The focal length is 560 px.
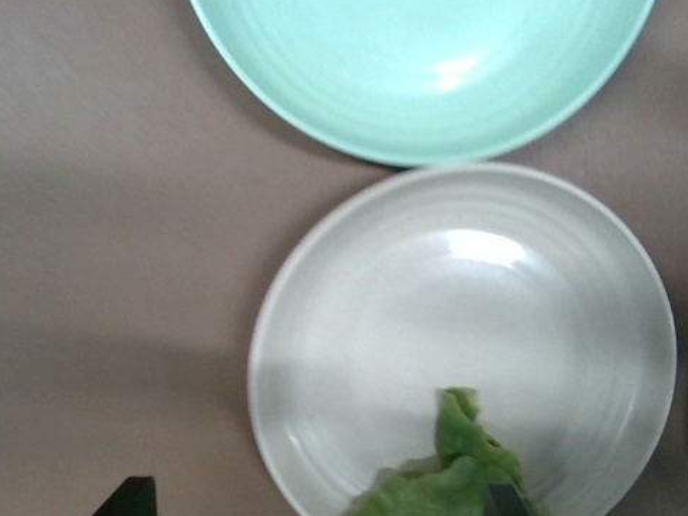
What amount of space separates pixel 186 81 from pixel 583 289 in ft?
0.67

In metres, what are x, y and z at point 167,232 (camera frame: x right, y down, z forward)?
(-0.081, -0.011, 0.258)

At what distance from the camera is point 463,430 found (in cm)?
26.4

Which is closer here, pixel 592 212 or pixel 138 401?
pixel 592 212

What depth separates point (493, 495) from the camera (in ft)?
0.44

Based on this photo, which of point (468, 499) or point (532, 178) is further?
point (468, 499)

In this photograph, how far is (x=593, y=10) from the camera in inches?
9.27

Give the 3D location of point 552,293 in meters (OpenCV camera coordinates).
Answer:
(0.100, 0.017, 0.263)

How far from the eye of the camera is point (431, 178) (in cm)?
23.5

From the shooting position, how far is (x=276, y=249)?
0.26 m

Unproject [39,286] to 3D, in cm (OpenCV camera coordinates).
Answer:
(-14.0, 1.3, 25.8)

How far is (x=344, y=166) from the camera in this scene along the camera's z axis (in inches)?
10.16

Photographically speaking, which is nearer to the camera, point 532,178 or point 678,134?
point 532,178

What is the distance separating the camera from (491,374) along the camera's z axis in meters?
0.27

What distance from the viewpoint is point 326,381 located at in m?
0.26

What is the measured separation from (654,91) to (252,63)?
18.3 cm

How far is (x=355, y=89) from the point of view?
0.24 metres

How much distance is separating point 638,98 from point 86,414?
302 millimetres

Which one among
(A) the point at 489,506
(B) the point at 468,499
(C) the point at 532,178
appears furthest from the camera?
(B) the point at 468,499

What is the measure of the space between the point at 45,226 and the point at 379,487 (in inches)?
7.84

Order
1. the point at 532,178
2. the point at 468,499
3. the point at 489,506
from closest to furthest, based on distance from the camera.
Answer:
the point at 489,506 < the point at 532,178 < the point at 468,499

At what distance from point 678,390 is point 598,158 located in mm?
129

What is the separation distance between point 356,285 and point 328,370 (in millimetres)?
43
